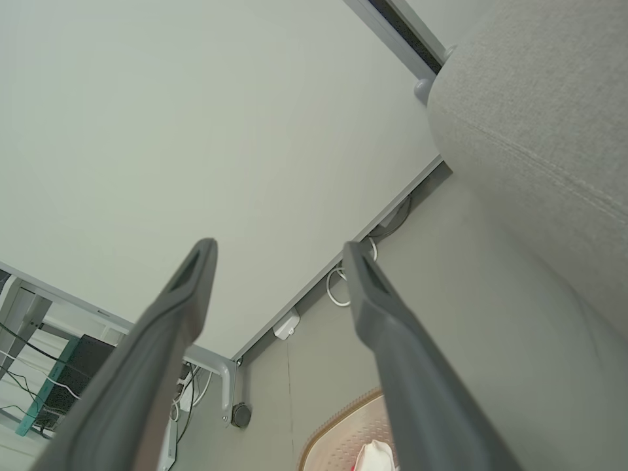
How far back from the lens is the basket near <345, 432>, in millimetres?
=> 503 mm.
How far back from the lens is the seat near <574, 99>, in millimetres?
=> 226 mm.
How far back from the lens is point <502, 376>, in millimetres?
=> 501 mm.
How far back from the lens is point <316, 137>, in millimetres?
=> 695 mm.
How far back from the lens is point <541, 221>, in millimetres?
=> 263 mm.
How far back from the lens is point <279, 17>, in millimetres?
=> 569 mm.
